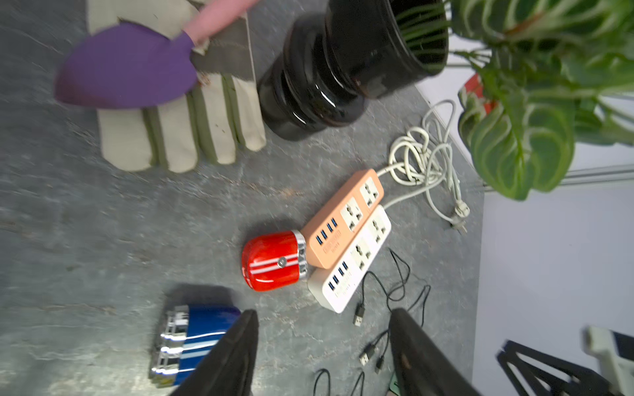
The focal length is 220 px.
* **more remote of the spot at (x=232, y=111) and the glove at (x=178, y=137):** spot at (x=232, y=111)
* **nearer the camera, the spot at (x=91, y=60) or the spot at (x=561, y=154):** spot at (x=561, y=154)
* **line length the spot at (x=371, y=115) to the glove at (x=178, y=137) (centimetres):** 30.9
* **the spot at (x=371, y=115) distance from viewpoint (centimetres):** 40.0
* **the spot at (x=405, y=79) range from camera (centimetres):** 15.9
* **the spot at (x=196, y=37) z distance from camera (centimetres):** 21.2
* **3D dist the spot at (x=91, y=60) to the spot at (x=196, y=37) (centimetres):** 8.4
